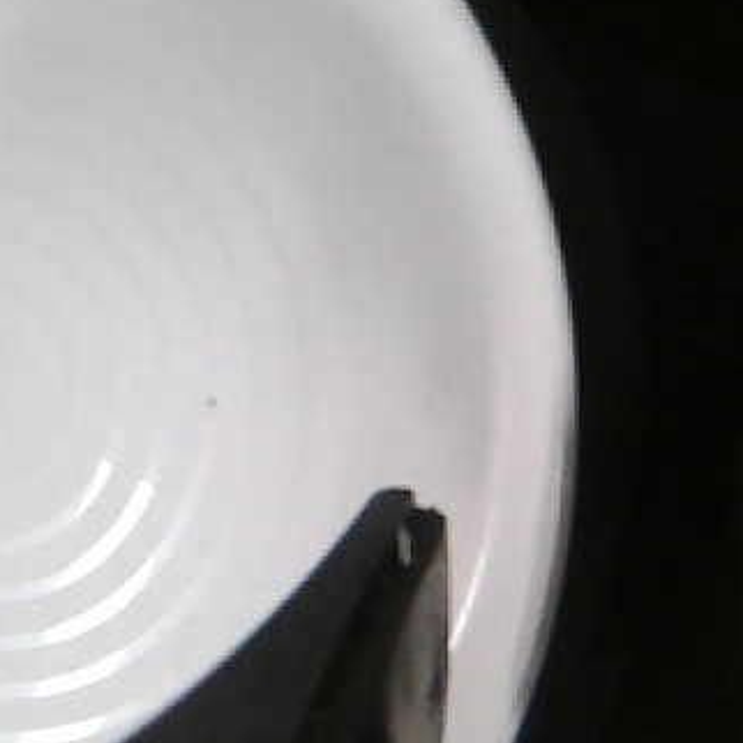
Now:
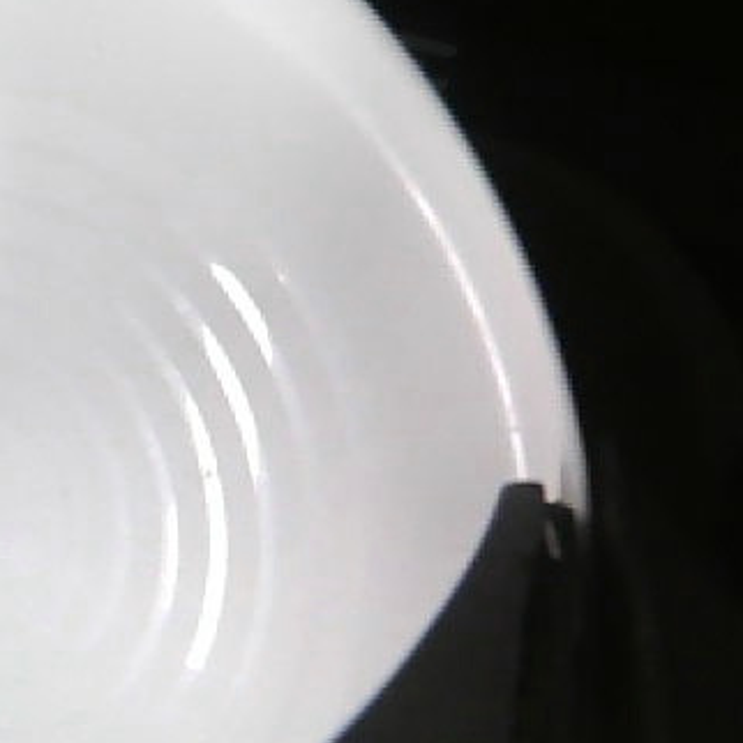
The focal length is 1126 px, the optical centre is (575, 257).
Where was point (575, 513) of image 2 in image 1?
on the gripper
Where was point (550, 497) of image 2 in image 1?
on the gripper
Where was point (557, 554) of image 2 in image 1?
on the gripper
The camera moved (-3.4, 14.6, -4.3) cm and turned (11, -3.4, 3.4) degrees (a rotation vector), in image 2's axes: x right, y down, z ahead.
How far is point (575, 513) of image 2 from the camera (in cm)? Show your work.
Match in image 1: it moves with the camera, so can't triangulate
Depth by eye: about 10.9 cm
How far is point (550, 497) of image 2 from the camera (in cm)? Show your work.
Match in image 1: it moves with the camera, so can't triangulate
Depth by eye: about 11.0 cm
